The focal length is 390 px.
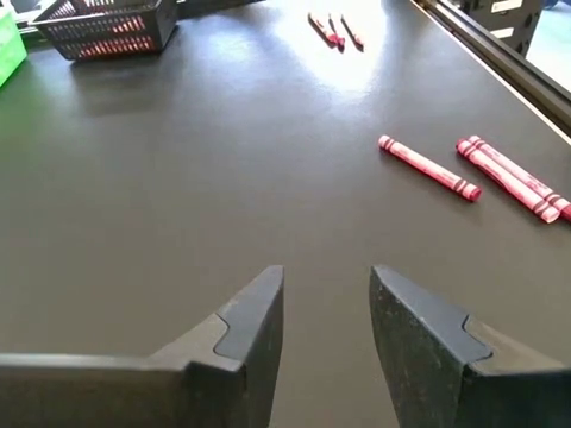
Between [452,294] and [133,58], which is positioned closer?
[452,294]

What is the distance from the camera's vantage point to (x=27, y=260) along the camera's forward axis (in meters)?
0.250

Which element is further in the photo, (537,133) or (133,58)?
(133,58)

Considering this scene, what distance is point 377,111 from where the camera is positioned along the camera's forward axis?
32.3cm

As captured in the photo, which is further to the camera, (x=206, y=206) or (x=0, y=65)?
(x=0, y=65)

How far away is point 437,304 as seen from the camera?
7.7cm

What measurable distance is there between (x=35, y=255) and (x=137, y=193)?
7.9 cm

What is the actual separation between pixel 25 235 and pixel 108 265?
0.080m

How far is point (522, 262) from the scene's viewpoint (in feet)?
0.679

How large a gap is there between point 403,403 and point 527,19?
713mm

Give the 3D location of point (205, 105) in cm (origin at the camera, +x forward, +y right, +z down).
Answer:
(36.4, -7.6, -10.3)

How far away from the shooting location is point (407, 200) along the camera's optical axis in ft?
0.815

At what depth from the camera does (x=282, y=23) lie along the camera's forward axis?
1.565 ft

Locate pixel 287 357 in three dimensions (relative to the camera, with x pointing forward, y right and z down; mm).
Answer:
(185, 1, 69)

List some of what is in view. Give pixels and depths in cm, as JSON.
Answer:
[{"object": "crayons", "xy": [430, 168], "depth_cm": 25.7}]

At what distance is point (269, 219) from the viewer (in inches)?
9.91

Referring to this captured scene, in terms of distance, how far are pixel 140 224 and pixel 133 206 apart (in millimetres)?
21

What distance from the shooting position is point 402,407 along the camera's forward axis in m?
0.080
